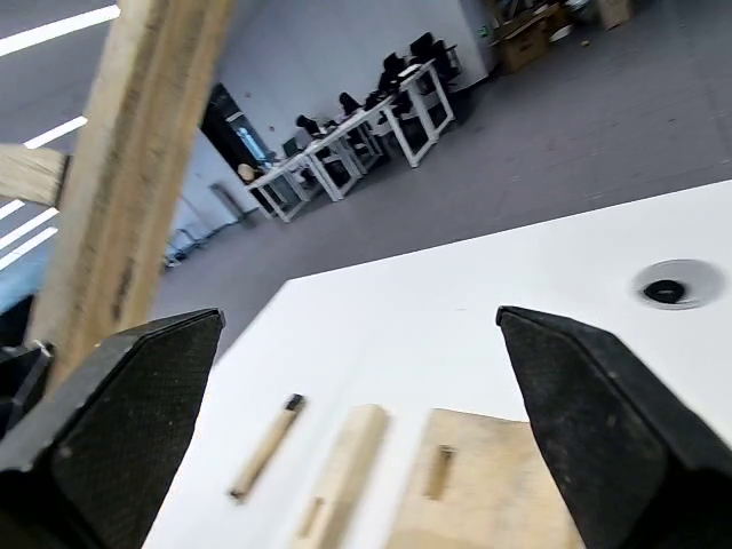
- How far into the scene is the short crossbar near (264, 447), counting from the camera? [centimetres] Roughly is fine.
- approximately 40 cm
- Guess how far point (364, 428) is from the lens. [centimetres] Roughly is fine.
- approximately 32 cm
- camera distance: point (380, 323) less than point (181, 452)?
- nope
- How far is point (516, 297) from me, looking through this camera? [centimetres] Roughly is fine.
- approximately 37 cm
